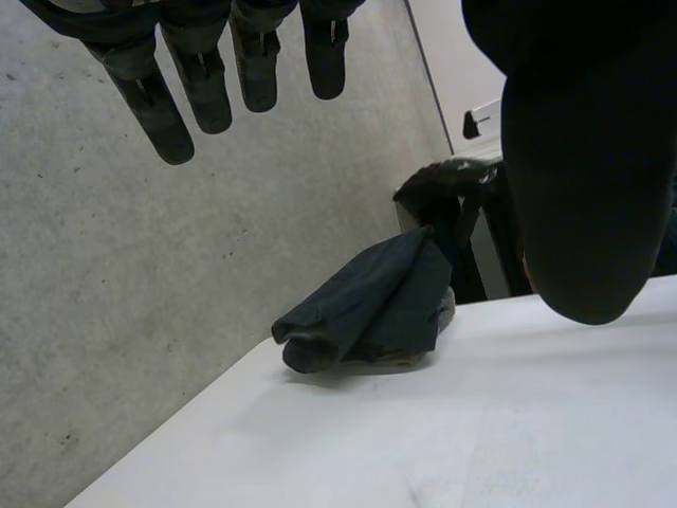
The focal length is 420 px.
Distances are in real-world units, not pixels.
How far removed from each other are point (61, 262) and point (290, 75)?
0.90 metres

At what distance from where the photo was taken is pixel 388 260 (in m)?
0.61

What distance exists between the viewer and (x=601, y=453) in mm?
338

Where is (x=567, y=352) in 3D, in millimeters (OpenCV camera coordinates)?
(268, 112, 485)

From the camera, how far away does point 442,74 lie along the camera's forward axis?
2.51 metres

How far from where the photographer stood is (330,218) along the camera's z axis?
1297mm

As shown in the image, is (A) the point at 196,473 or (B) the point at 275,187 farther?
(B) the point at 275,187

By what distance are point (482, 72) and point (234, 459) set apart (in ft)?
8.34

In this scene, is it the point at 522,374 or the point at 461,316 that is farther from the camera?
the point at 461,316

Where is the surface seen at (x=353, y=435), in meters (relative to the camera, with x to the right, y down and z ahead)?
(0.016, 0.205, 0.477)

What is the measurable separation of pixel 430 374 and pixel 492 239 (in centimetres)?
120.7

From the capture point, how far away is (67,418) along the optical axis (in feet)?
1.94

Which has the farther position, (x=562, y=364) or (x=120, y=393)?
(x=120, y=393)

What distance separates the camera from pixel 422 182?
5.566 feet

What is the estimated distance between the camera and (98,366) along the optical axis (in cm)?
64.3

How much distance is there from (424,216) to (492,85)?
3.780 ft

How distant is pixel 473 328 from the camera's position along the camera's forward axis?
2.053 ft

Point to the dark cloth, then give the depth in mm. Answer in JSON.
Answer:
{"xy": [370, 306], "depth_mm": 545}
